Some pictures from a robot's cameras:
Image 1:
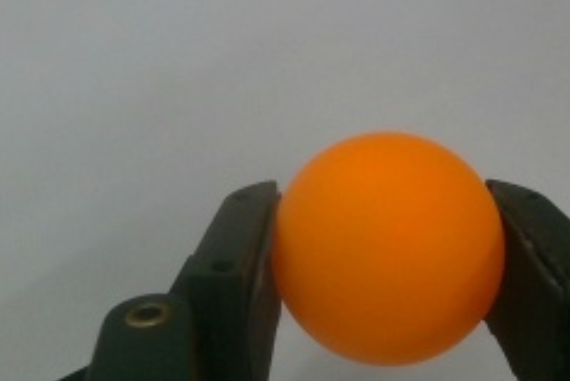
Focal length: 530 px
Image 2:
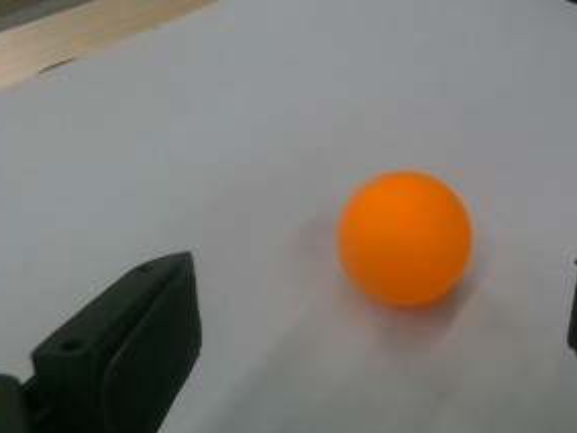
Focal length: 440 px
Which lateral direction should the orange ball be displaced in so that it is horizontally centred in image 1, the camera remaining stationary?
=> left
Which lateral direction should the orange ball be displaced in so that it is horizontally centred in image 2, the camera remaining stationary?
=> left
